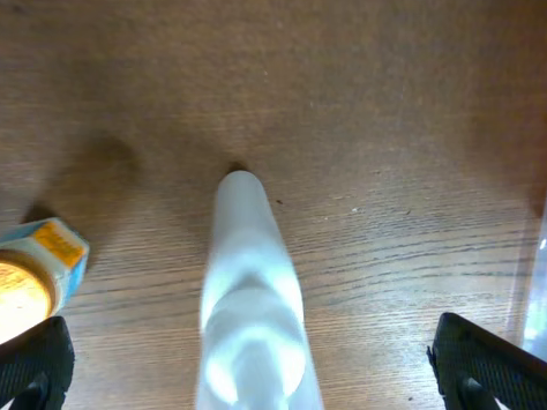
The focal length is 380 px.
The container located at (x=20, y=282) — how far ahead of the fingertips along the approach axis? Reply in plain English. Ignoring sideways offset, the container located at (x=20, y=282) is ahead of the fingertips along the gripper's axis by 52 millimeters.
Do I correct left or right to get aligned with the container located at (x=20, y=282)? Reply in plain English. To center on the container located at (x=20, y=282), the arm must translate left.
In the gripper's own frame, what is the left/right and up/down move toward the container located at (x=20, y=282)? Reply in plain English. The in-plane displacement from the gripper axis to the container located at (x=20, y=282) amounts to 97 millimeters to the left and 24 millimeters down.
